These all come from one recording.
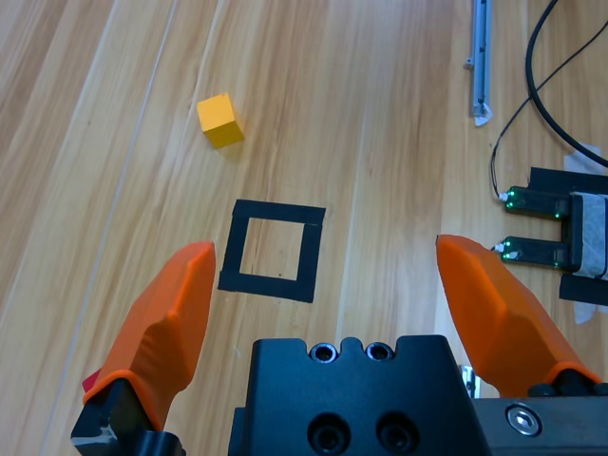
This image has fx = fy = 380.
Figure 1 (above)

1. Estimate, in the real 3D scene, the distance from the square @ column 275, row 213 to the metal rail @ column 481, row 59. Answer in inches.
Just about 11.2 inches.
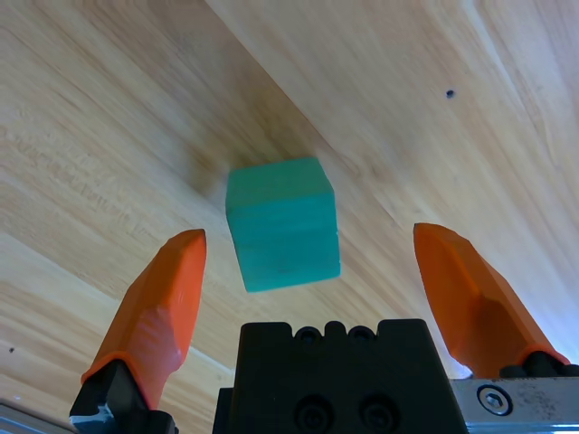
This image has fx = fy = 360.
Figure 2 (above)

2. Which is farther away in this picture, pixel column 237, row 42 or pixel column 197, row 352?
That would be pixel column 197, row 352.
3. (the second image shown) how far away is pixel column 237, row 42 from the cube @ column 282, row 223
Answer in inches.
Around 2.9 inches, point to point.
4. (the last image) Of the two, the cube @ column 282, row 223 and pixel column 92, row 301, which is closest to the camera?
Going with the cube @ column 282, row 223.
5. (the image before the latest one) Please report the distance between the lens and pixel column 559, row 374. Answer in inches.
Estimated at 3.2 inches.
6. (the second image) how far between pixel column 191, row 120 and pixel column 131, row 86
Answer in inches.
1.0 inches or so.
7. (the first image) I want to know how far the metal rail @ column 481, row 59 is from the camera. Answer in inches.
Somewhere near 16.1 inches.
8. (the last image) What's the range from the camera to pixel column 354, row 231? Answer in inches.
Roughly 7.3 inches.
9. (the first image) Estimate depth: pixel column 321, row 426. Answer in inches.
The depth is 2.6 inches.
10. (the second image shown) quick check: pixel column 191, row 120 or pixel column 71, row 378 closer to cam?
Pixel column 191, row 120 is closest.
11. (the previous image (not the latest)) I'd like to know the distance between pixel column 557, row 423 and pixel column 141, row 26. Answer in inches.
Looks like 24.4 inches.
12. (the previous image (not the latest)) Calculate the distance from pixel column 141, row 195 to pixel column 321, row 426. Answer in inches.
Approximately 17.1 inches.
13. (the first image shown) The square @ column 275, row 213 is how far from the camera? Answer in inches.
The camera is 16.1 inches from the square @ column 275, row 213.
